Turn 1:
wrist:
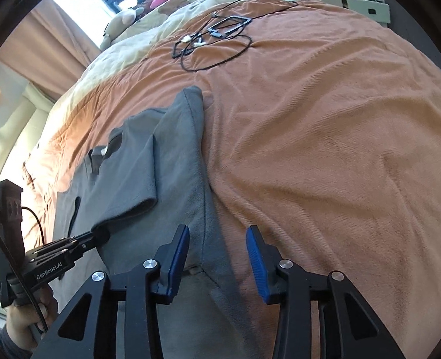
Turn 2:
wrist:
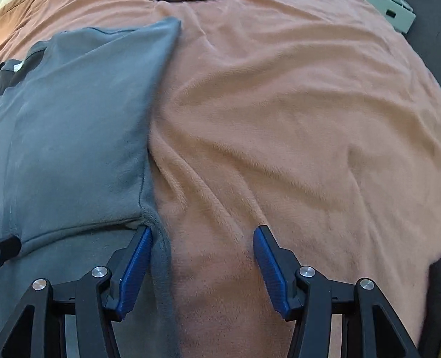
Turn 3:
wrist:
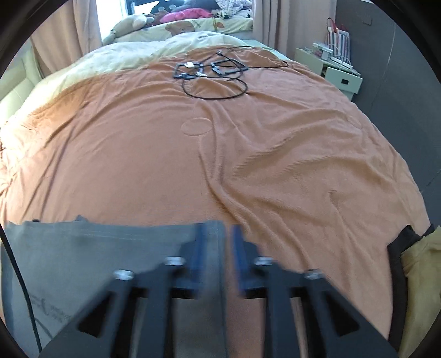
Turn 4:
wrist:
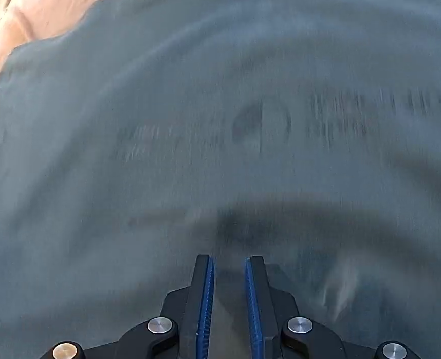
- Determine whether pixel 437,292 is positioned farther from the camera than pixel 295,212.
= No.
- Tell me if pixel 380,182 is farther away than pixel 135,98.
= No.
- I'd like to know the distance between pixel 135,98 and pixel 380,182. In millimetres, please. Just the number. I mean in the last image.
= 154
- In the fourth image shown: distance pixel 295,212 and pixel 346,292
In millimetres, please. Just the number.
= 44
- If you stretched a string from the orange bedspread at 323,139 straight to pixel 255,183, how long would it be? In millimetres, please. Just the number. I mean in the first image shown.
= 72
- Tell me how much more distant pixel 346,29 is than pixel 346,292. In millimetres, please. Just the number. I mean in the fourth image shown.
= 40
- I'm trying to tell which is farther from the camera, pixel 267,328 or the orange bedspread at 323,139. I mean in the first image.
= orange bedspread at 323,139
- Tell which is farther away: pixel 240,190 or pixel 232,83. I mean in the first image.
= pixel 232,83
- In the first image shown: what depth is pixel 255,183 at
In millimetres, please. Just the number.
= 152
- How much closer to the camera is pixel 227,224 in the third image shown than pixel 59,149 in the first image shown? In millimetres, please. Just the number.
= 469
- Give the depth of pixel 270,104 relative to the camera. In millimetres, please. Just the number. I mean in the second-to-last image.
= 316
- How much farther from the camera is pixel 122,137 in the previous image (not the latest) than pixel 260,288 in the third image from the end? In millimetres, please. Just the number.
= 159
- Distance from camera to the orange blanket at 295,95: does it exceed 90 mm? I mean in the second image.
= Yes.
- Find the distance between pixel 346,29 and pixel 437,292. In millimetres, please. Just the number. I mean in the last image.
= 148
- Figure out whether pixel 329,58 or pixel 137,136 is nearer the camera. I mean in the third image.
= pixel 137,136
